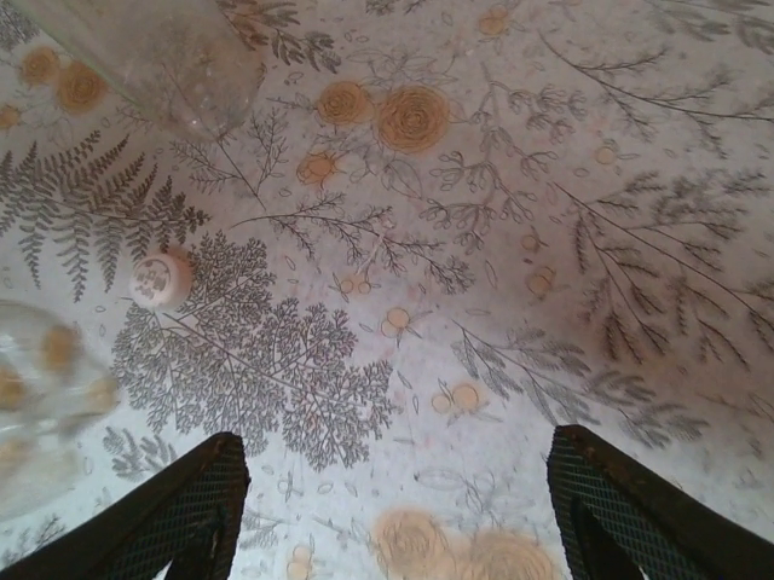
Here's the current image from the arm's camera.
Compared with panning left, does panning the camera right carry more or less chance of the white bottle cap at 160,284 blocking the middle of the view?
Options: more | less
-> less
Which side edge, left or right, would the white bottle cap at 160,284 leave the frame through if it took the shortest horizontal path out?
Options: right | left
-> left
